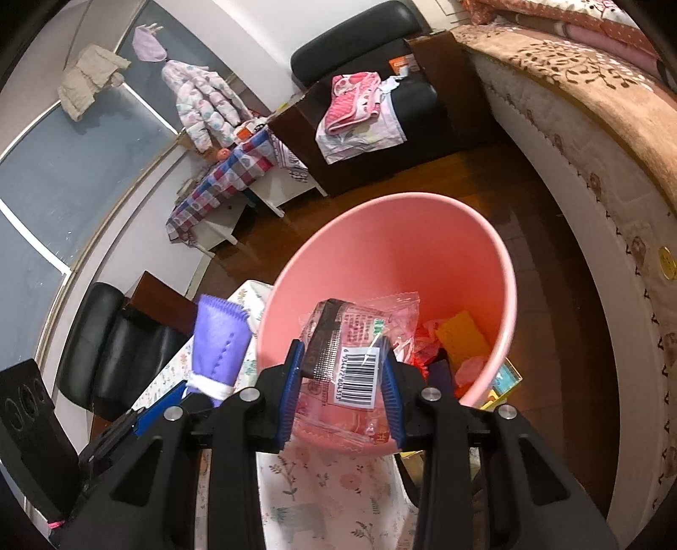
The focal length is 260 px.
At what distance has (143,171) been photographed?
156.8cm

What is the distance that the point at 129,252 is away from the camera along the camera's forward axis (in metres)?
1.457

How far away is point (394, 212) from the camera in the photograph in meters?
0.249

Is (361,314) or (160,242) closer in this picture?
(361,314)

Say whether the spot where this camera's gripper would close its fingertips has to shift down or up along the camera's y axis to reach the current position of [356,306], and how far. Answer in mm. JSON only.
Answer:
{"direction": "up", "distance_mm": 23}

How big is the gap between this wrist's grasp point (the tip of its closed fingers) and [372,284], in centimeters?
20.2

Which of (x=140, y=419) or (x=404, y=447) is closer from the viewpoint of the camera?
(x=404, y=447)

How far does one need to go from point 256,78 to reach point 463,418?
1960 mm

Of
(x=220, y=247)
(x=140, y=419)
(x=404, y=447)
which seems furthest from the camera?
(x=220, y=247)

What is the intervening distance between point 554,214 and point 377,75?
1.019 meters

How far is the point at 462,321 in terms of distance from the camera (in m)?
0.319

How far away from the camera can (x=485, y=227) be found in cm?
15.8

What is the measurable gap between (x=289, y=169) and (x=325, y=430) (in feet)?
4.316

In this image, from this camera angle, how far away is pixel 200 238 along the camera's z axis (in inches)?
74.98

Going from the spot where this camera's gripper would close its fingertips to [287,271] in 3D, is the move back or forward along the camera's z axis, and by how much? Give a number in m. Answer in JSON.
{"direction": "forward", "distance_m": 0.143}

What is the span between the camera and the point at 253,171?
1.282 metres

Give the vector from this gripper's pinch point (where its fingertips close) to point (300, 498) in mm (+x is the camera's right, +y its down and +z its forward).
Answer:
(-35, 150, 32)

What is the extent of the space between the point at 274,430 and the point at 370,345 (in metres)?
0.058

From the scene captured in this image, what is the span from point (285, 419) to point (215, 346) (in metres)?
0.082

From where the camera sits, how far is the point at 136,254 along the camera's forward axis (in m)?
1.506

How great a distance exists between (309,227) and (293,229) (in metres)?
0.142

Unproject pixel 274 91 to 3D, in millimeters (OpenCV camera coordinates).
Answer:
(-440, -1272, 1397)

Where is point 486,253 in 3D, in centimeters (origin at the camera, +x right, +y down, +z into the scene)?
(11.0, -1.9, 17.4)

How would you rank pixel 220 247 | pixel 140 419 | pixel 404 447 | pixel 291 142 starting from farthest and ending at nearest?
pixel 220 247 > pixel 291 142 > pixel 140 419 > pixel 404 447

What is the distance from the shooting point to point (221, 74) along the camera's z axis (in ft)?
4.248

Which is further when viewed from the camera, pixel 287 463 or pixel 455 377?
pixel 455 377

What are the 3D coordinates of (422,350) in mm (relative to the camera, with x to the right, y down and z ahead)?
(114, 100, 339)
